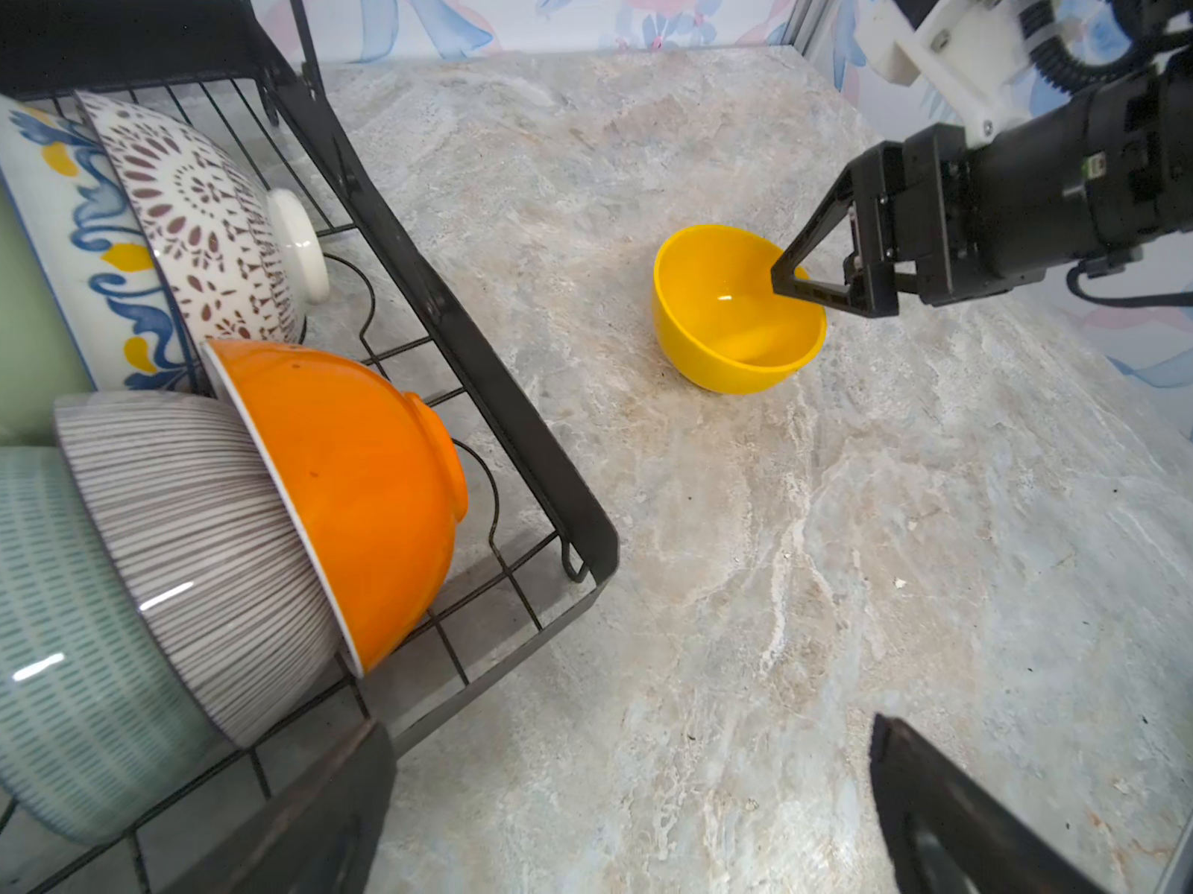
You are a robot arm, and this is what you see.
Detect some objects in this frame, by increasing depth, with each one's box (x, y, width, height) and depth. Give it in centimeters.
1. gray striped bowl: [54, 391, 287, 355]; 12.3 cm
2. orange bowl: [201, 339, 267, 337]; 14.3 cm
3. brown patterned white bowl: [76, 92, 251, 251]; 18.2 cm

